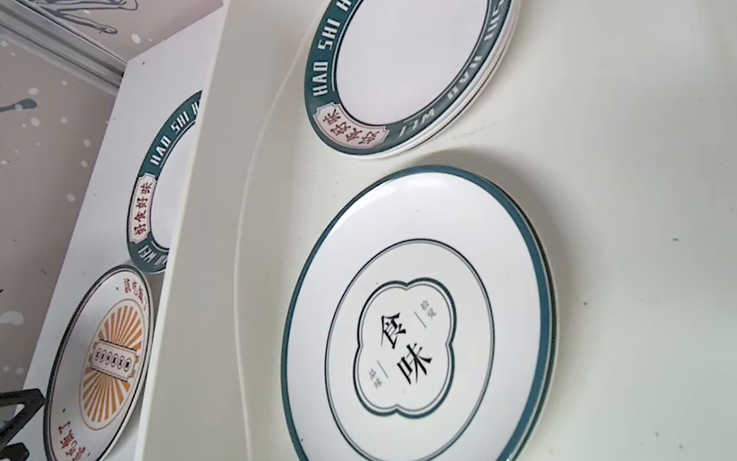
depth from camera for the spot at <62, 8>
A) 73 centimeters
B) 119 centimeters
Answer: A) 73 centimeters
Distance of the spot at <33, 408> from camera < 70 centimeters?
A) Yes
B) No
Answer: A) Yes
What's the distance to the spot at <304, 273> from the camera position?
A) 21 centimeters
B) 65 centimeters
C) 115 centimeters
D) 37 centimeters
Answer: D) 37 centimeters
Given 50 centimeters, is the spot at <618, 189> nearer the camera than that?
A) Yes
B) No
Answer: A) Yes
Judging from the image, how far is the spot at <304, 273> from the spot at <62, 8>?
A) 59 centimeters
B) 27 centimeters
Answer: A) 59 centimeters
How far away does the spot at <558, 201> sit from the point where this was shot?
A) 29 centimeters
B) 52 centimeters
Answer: A) 29 centimeters
